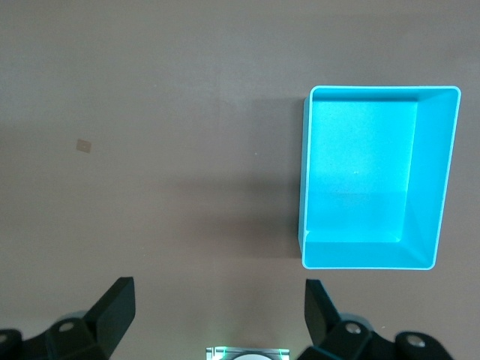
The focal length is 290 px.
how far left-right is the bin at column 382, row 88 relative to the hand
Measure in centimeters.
24.0 cm to the right

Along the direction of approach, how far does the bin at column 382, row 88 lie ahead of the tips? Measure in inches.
12.5 in

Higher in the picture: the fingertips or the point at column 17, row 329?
the fingertips

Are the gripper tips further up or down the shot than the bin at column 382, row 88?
down

